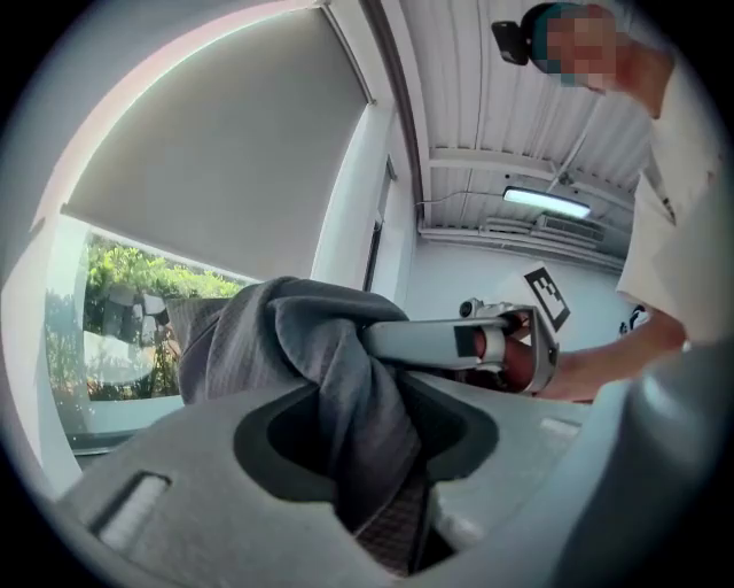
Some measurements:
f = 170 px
1. In terms of distance from the camera, by what margin does point <408, 309> exceed point <333, 191>? Use a full sentence.
Taking point <333, 191> as the reference, point <408, 309> is farther away by 1.78m.
2. In terms of distance from the camera, by what margin does point <463, 238> exceed point <407, 159>? Use a full sentence.
Taking point <407, 159> as the reference, point <463, 238> is farther away by 1.05m.
3. In terms of distance from the camera, by what margin does point <431, 224> exceed point <380, 252>? Use a full sentence.
Taking point <380, 252> as the reference, point <431, 224> is farther away by 1.39m.
4. In this picture, how far from the camera is point <288, 210>? Use a full sentence.
The distance between the camera and point <288, 210> comes out to 0.55m.
5. Give an estimate of the distance between point <333, 191> and point <463, 238>. Use a full sentence.
Point <333, 191> and point <463, 238> are 2.44m apart.
6. Estimate the true distance between point <288, 210> and point <380, 252>. Use a full sentence.
Point <288, 210> and point <380, 252> are 1.13m apart.
7. Please compute the straight-line distance between point <408, 309> and point <407, 159>. Use a full sentence.
The estimated distance from point <407, 159> to point <408, 309> is 1.96m.
